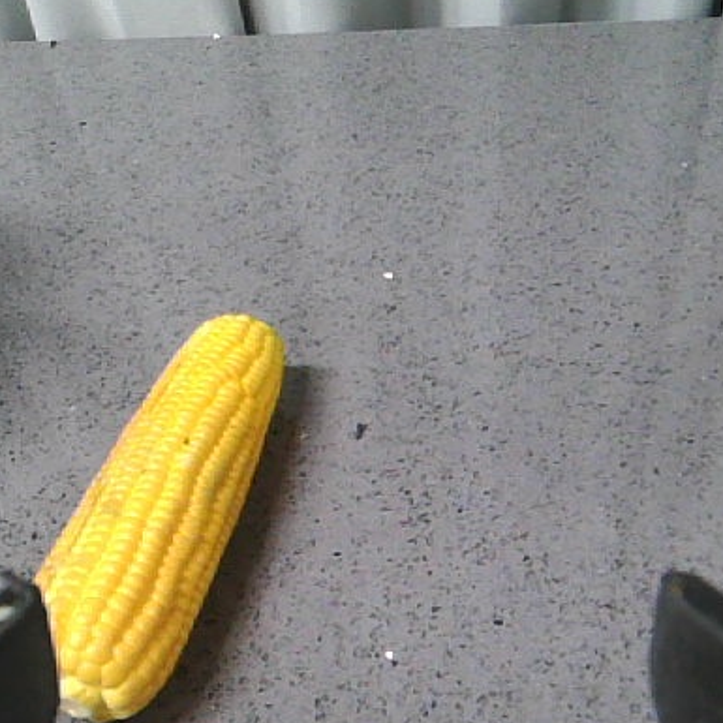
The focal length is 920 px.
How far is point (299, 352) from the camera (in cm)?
39.7
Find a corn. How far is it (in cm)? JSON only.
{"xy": [126, 571], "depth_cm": 27.2}
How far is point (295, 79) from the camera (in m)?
0.568
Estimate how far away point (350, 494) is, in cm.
33.9
